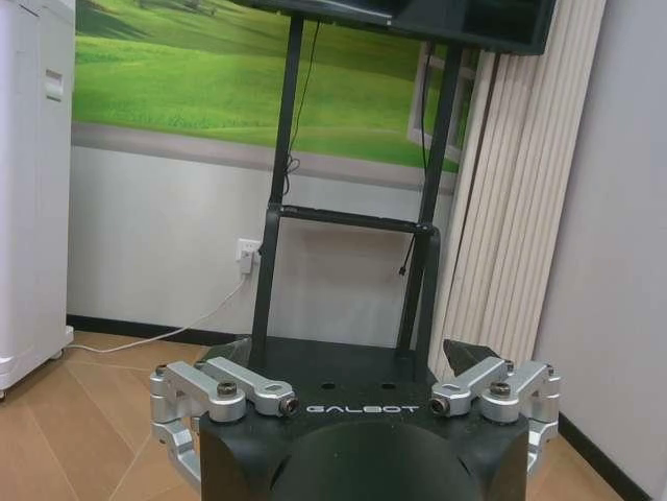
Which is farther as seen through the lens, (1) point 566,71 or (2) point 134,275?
(2) point 134,275

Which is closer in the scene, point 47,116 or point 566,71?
point 47,116

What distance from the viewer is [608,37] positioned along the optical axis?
50.60 inches

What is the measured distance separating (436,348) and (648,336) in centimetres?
61.0

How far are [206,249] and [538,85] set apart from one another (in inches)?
49.65

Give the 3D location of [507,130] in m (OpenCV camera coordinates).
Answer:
(0.583, -0.400, 1.325)

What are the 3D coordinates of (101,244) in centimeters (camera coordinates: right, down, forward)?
(-83.6, -3.2, 149.6)

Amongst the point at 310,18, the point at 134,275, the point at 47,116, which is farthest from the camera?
the point at 134,275

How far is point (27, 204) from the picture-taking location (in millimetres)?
1033

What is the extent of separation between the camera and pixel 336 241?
152.2cm

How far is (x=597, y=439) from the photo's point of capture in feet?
3.857

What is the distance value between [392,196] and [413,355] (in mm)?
590

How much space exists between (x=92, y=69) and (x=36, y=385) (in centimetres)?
103.0

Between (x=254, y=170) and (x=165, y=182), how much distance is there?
12.77 inches

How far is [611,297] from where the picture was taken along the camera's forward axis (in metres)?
1.176

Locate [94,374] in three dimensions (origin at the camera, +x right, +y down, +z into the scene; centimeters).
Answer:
(-73.8, 38.1, 127.7)

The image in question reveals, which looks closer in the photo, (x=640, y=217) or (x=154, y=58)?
(x=640, y=217)

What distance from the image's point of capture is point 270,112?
1426mm

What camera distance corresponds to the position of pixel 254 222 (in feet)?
4.920

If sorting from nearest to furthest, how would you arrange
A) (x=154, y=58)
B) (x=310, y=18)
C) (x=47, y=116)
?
(x=47, y=116)
(x=310, y=18)
(x=154, y=58)

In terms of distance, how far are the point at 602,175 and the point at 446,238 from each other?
0.509 m

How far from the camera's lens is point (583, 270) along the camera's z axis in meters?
1.294

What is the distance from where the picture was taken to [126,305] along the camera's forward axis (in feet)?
5.070
